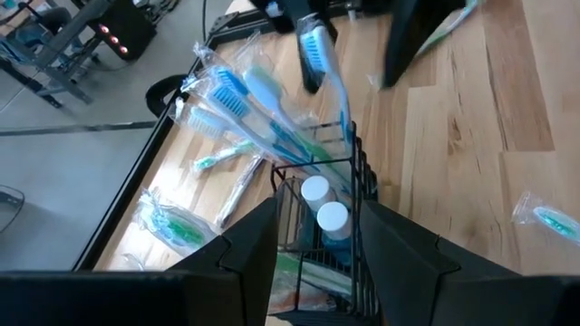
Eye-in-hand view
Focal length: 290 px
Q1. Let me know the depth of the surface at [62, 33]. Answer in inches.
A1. Depth: 116.4 in.

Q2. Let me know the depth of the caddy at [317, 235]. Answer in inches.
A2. Depth: 8.9 in.

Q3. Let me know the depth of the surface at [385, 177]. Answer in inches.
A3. Depth: 12.7 in.

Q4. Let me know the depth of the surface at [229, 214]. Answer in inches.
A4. Depth: 14.7 in.

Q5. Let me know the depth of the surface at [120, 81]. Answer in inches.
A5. Depth: 123.8 in.

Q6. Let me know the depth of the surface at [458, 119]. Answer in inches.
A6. Depth: 12.8 in.

